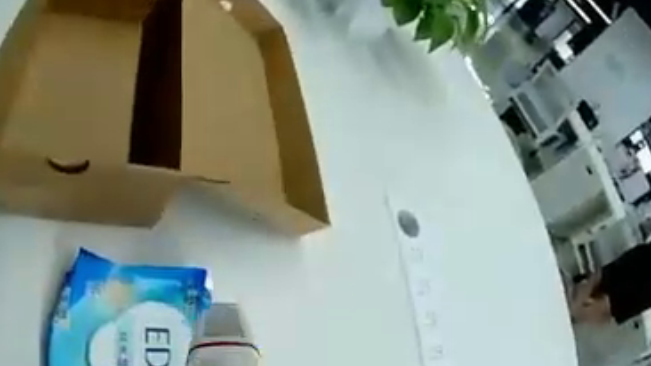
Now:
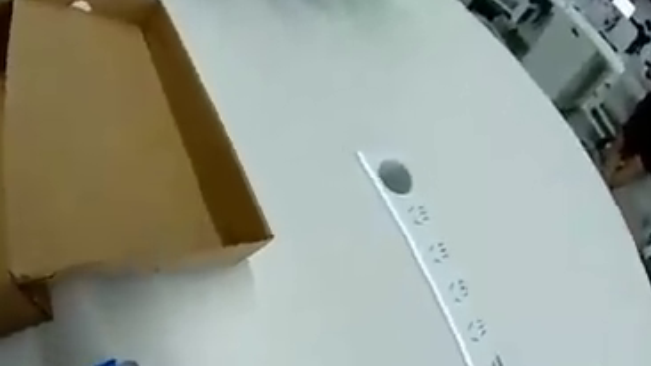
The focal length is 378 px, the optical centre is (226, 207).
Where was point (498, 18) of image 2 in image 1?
[524, 135]
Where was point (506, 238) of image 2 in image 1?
[473, 299]
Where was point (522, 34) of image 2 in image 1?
[540, 156]
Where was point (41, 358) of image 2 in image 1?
[132, 253]
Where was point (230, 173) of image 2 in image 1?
[309, 172]
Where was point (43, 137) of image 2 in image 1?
[203, 92]
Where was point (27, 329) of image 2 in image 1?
[125, 226]
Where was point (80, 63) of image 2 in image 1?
[224, 50]
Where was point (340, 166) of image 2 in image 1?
[373, 199]
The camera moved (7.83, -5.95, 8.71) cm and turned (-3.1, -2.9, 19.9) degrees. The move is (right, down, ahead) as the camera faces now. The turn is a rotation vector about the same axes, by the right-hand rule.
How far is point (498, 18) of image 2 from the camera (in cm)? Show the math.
Same point in image 1: (524, 135)
Lens distortion: too large to triangulate
Depth ≈ 210.9 cm
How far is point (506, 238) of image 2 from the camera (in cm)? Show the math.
Same point in image 1: (473, 299)
Lens distortion: too large to triangulate
Depth ≈ 34.2 cm
